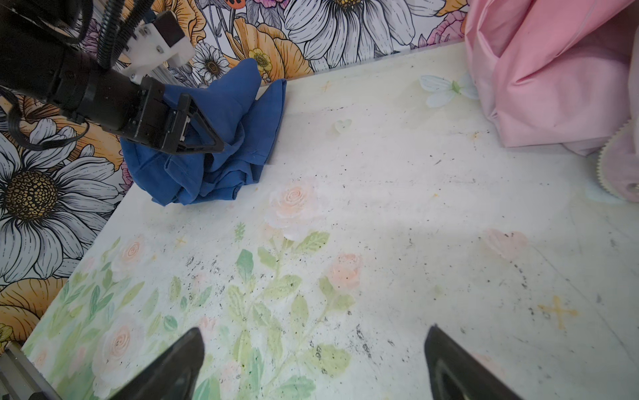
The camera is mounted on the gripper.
What is the depth value of the surface at (372, 327)?
About 0.248 m from the camera.
How far are the surface at (496, 290) and the surface at (261, 368) from each other?
About 0.273 m apart.
How much distance separates the camera from the surface at (545, 341)?
I'd estimate 0.195 m.
Which is nearer in depth, the surface at (496, 290) or the surface at (261, 368)?
It looks like the surface at (496, 290) is nearer.
Less than 0.19 m from the camera: is that where the surface at (397, 99) is? (yes/no)
No.
